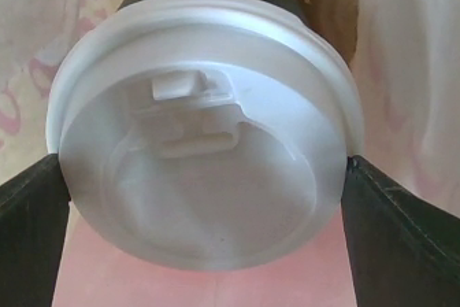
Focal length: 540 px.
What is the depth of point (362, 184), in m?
0.121
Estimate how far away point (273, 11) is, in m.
0.129
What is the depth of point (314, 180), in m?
0.138
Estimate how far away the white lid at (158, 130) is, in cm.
14.2
